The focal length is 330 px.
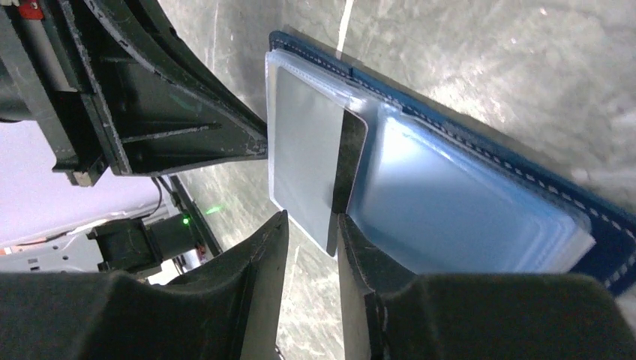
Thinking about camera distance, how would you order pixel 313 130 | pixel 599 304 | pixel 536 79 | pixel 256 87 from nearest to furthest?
pixel 599 304 < pixel 536 79 < pixel 313 130 < pixel 256 87

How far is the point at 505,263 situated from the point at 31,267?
0.472m

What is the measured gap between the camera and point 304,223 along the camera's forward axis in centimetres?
17.8

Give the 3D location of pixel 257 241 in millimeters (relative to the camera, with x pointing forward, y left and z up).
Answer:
(105, 21, -20)

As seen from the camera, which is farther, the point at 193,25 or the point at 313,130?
the point at 193,25

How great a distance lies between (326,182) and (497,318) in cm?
11.9

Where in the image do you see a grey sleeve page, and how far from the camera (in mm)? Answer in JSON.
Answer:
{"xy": [304, 161], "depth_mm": 156}

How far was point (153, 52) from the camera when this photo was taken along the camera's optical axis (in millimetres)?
144

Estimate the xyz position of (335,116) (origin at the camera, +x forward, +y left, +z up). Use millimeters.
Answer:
(127, -5, 24)

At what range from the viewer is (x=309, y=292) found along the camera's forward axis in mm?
243

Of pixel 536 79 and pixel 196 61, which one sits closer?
pixel 536 79

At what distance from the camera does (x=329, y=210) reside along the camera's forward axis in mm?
155

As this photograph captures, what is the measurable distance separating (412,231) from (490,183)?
1.41 inches

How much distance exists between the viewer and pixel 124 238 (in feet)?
1.472

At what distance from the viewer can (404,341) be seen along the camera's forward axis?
3.9 centimetres

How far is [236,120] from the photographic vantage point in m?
0.175

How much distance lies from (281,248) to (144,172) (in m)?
0.098

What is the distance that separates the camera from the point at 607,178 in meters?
0.074
